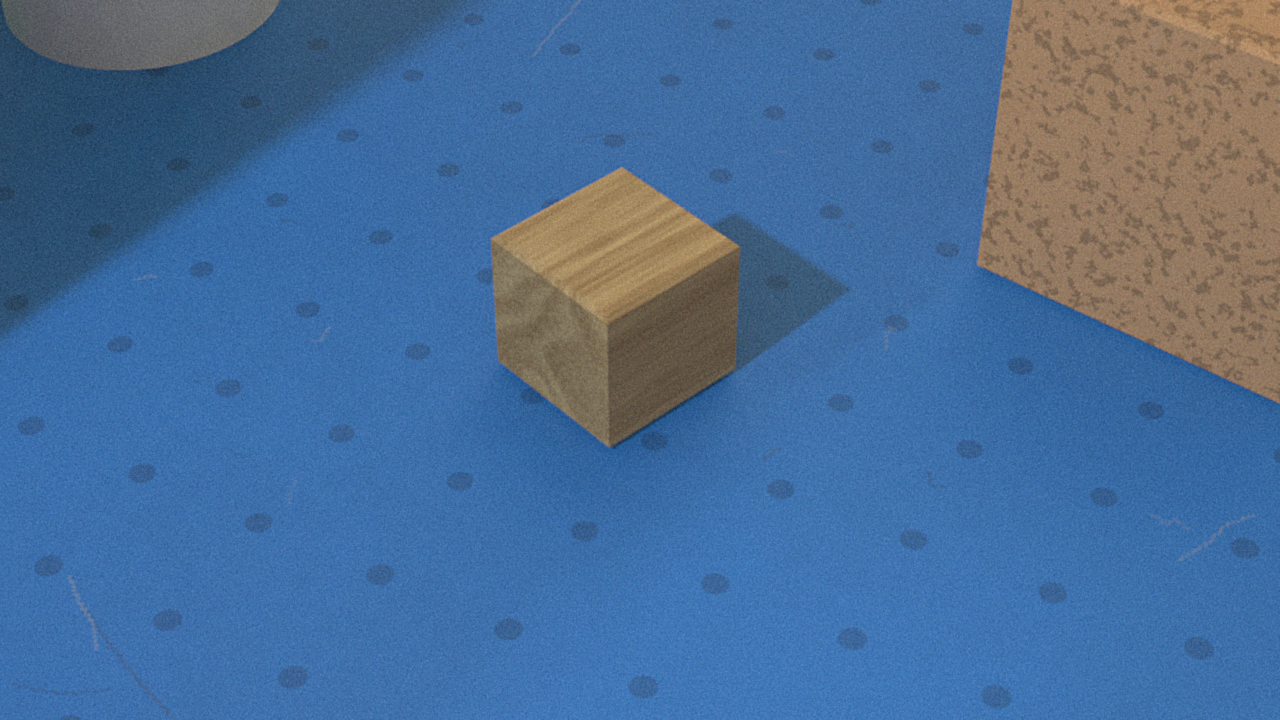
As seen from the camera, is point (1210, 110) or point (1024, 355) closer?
point (1210, 110)

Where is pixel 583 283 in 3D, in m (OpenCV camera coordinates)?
(-0.008, -0.011, 0.306)

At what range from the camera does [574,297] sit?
30.4 centimetres

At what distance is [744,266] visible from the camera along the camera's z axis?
0.35 m

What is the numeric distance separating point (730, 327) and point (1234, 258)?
2.92 inches

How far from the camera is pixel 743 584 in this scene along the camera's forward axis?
0.30 meters

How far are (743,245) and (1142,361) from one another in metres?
0.07

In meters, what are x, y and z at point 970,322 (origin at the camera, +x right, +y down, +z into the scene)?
(0.052, -0.006, 0.338)

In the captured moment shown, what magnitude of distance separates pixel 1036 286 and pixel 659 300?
70 mm

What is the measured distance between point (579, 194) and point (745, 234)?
0.142 feet

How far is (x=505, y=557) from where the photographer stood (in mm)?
302

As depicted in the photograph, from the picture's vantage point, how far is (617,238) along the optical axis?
1.027 feet

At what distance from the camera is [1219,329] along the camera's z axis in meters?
0.32

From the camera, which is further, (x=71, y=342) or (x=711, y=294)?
(x=71, y=342)

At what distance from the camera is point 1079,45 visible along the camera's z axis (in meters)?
0.31

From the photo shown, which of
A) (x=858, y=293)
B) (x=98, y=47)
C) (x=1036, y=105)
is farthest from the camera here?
(x=98, y=47)

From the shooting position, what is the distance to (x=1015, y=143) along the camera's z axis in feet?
1.08
